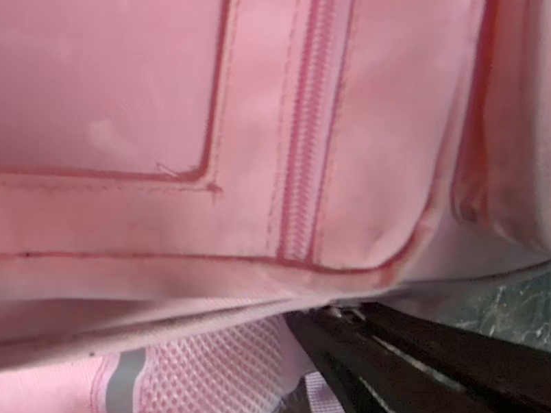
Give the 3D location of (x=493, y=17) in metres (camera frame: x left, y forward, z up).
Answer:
(-0.055, 0.150, 0.049)

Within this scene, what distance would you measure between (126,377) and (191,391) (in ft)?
0.084

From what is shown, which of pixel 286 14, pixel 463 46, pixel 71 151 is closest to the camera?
pixel 71 151

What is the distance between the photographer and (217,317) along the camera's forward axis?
124 mm

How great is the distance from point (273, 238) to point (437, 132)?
5.6cm

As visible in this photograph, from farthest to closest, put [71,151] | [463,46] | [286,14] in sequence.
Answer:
[463,46]
[286,14]
[71,151]

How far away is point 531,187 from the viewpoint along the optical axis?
0.171 metres

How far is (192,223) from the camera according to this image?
10.8 centimetres

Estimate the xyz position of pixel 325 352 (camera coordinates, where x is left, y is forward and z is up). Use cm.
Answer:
(-1.5, 18.7, -4.9)

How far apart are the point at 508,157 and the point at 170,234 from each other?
0.362 feet

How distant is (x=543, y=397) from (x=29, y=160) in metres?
0.155

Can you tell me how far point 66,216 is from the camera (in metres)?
0.087

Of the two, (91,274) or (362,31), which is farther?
(362,31)

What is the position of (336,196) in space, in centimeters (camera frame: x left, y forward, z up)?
(-1.4, 13.3, 0.3)

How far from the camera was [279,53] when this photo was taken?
0.112m

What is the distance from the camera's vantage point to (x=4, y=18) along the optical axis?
0.238 feet

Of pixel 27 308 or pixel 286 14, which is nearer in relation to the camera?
pixel 27 308

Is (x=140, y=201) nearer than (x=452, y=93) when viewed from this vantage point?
Yes

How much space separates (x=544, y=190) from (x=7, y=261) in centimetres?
15.7

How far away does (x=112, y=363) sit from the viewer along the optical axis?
5.42 inches

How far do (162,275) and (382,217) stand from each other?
6.9 cm

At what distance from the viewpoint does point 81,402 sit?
0.421 feet

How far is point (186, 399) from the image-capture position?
6.17 inches
